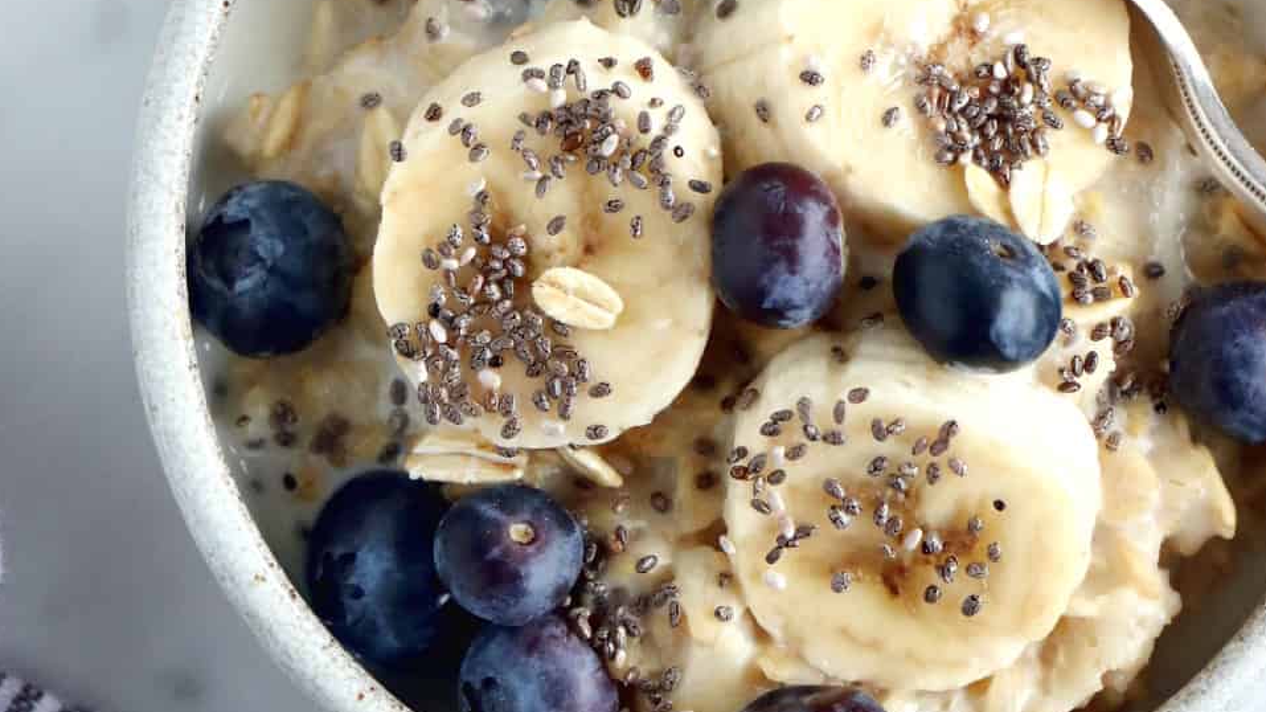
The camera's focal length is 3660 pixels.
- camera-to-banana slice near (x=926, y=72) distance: 38.4 centimeters
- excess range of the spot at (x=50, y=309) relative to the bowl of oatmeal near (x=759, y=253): 6.4 centimeters
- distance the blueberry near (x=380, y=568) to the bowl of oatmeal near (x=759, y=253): 5.4 centimeters
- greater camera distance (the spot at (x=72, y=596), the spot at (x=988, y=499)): the spot at (x=72, y=596)
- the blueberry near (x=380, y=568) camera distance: 38.0 centimeters
